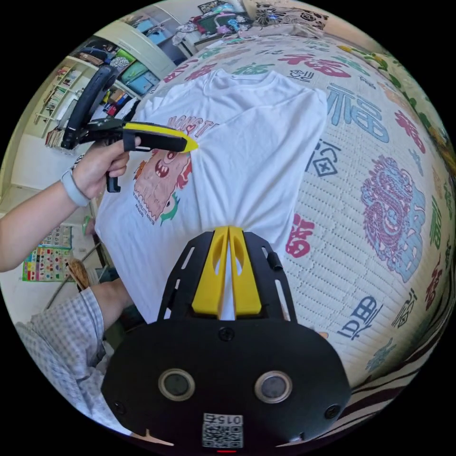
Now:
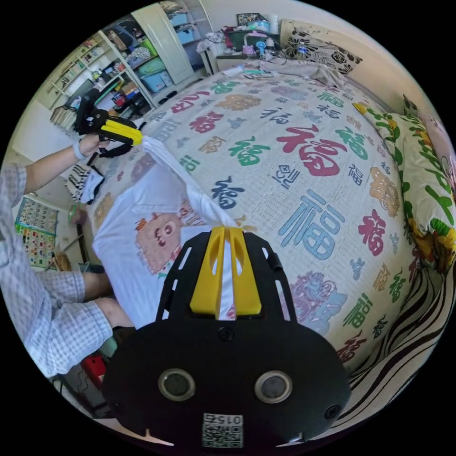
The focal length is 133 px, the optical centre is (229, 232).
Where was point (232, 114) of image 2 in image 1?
[226, 60]
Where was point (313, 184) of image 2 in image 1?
[332, 79]
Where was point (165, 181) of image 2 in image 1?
[167, 118]
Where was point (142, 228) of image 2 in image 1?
[143, 171]
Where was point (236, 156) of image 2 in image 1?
[242, 74]
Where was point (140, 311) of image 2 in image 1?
[144, 285]
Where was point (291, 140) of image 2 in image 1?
[293, 59]
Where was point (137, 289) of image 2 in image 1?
[139, 252]
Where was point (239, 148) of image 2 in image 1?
[242, 70]
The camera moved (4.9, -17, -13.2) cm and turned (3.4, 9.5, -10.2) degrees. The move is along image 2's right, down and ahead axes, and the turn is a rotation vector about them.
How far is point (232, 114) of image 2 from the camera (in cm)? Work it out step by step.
In image 1: (226, 60)
Lens distortion: too large to triangulate
Depth by eye ≈ 40.8 cm
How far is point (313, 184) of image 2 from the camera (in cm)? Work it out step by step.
In image 1: (332, 79)
Lens distortion: too large to triangulate
Depth by eye ≈ 30.8 cm
